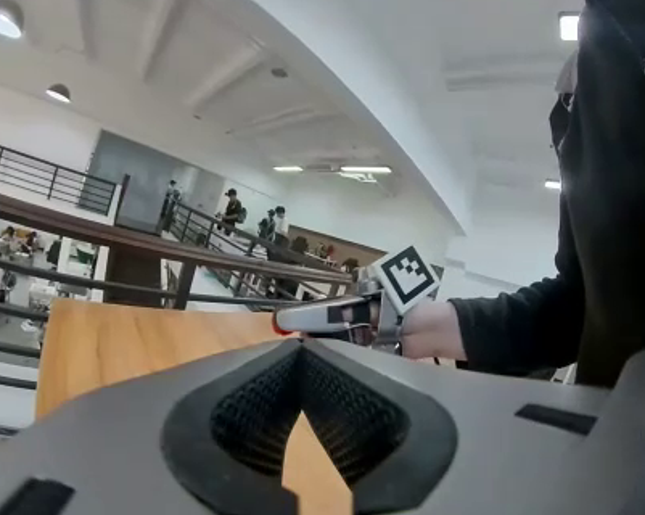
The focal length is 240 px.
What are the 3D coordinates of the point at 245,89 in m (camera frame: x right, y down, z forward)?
(-1.424, -3.115, 3.728)

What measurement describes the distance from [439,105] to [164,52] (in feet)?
15.545

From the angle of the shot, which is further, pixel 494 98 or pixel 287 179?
pixel 287 179

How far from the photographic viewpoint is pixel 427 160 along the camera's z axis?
2.308 metres

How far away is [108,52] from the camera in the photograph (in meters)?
2.634

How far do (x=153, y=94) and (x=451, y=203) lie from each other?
21.439 ft

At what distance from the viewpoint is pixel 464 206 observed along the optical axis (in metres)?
3.743

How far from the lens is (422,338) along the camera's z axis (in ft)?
0.941

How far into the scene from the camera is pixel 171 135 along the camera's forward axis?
479.7 centimetres

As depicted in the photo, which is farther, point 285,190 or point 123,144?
point 285,190

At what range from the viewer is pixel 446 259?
462.3 centimetres

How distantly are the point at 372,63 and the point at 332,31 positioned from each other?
439 mm

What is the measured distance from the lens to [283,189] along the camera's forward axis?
7399 mm

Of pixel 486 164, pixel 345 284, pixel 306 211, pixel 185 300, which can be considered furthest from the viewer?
pixel 306 211

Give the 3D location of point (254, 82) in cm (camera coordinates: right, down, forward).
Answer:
(-116.2, -303.3, 347.8)

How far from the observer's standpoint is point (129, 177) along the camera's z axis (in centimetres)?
464.9

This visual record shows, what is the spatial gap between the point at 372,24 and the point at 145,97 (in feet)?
18.227

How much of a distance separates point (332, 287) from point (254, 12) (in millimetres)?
1952

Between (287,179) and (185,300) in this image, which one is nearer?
(185,300)

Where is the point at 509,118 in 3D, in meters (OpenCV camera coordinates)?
(2.533, -1.749, 2.489)

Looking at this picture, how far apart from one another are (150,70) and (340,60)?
16.889 ft

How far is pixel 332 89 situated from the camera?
132.4 centimetres

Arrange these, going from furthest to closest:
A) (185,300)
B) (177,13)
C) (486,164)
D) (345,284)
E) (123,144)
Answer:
1. (123,144)
2. (486,164)
3. (177,13)
4. (345,284)
5. (185,300)
